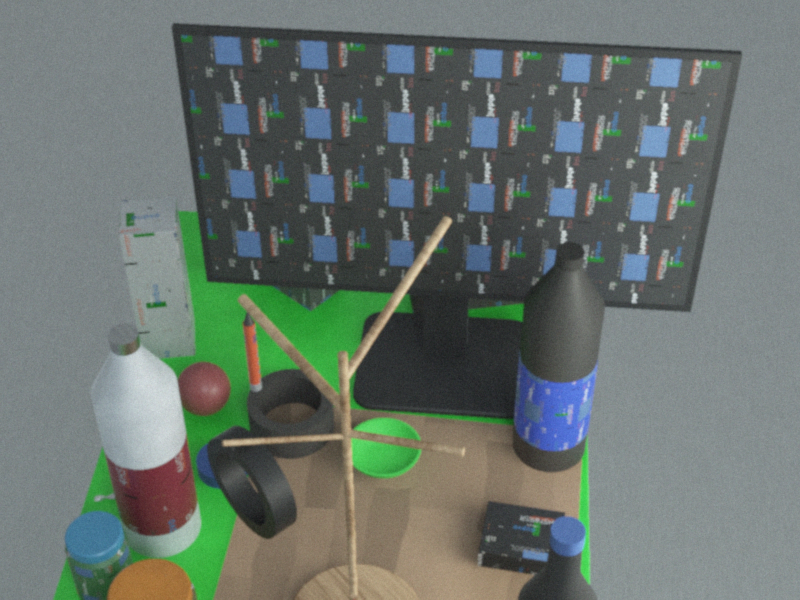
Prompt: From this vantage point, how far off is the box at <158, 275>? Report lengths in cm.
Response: 165 centimetres

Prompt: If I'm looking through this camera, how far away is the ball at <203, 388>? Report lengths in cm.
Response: 163 centimetres

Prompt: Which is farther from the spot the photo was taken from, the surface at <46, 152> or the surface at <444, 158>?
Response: The surface at <46, 152>

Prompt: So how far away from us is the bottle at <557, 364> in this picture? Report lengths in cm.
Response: 148 centimetres

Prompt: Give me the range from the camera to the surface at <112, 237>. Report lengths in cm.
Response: 300 centimetres

